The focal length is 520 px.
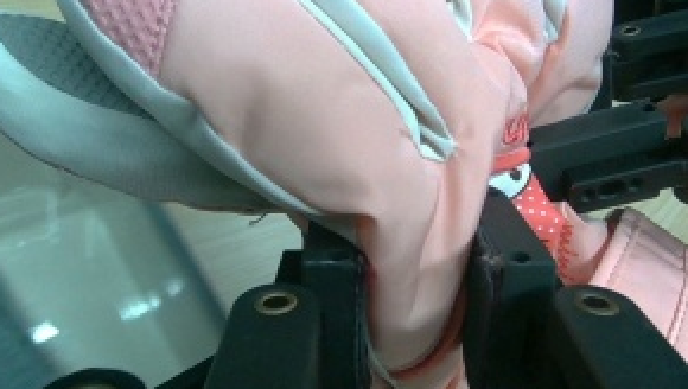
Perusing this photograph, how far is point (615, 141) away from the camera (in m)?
0.114

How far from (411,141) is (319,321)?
0.097ft

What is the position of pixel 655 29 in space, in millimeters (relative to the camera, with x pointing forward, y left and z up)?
(133, -82, 43)

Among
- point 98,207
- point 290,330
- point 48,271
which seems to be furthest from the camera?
point 98,207

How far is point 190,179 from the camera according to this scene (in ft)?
0.274

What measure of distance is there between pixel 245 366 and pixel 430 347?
4.1 centimetres

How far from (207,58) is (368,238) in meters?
0.034

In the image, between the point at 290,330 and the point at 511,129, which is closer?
the point at 290,330

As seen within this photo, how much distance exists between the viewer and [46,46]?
0.076 metres

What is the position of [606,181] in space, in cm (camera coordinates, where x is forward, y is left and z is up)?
(11.3, -5.9, 0.3)

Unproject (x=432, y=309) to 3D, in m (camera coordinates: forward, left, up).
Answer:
(0.086, -0.015, -0.019)

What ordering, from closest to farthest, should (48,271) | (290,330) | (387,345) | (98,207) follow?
(290,330)
(387,345)
(48,271)
(98,207)

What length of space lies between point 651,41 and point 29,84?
0.459 feet

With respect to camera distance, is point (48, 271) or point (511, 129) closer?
point (511, 129)

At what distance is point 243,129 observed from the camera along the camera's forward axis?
7.2 cm

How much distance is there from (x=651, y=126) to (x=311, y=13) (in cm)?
8.5

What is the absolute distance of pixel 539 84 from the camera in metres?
0.095

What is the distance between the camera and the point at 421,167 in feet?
0.256

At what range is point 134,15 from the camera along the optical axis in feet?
0.216

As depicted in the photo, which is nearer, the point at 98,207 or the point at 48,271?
the point at 48,271

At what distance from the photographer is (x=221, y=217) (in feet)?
1.046

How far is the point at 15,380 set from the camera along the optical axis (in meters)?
0.223

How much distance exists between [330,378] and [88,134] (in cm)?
5.3
